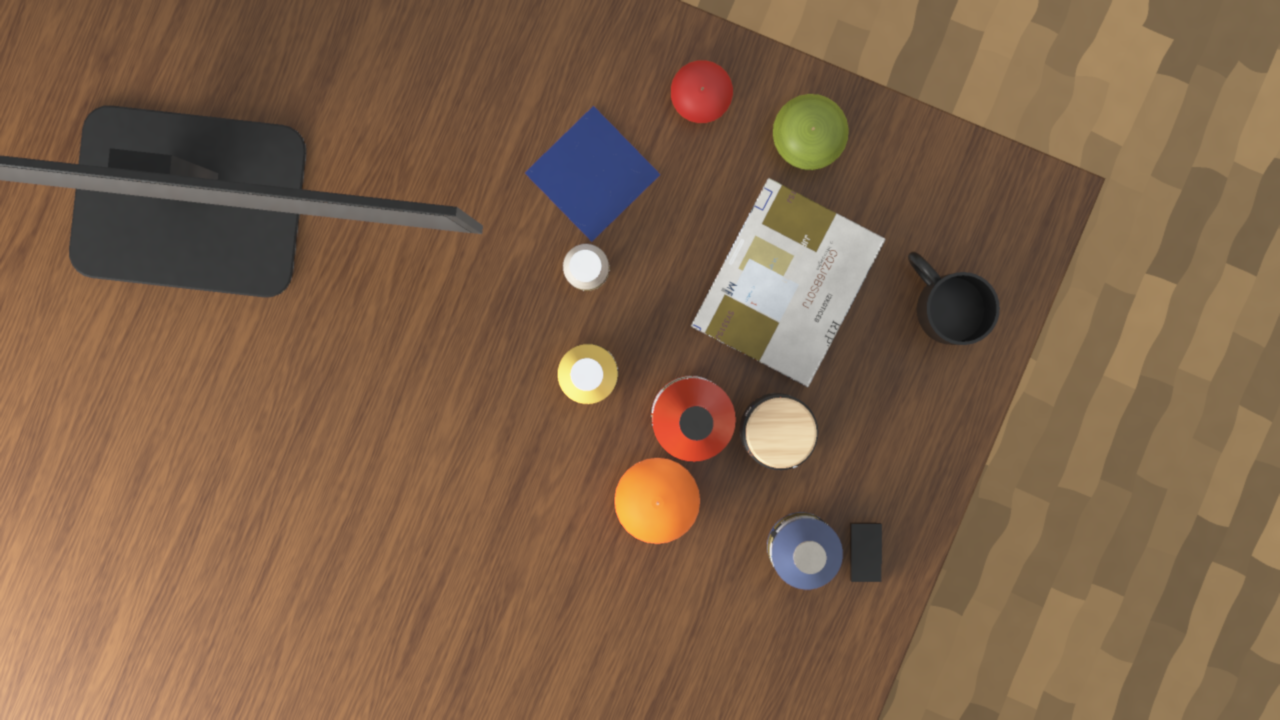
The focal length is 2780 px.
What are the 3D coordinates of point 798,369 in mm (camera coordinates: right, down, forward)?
(154, 9, 2706)

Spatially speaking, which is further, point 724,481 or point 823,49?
point 823,49

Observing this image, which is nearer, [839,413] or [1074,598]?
[839,413]

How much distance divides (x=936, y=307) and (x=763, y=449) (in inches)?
9.58

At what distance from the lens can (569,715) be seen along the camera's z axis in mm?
2736

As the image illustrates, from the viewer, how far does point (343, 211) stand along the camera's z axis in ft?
7.790

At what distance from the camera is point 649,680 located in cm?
273.5

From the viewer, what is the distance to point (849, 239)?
106.51 inches

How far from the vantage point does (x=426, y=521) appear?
2.734 m

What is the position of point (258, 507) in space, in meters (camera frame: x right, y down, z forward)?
(-0.375, 0.145, 2.734)

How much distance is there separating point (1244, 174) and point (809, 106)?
0.982 metres

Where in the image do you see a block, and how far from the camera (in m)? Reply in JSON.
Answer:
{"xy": [865, 552], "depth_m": 2.715}

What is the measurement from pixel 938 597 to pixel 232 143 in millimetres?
1181

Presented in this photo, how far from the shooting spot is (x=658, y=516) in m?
2.659

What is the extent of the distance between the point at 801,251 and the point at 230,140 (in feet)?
1.864

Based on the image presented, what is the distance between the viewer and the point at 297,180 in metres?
2.722

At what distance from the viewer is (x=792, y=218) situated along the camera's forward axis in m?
2.705
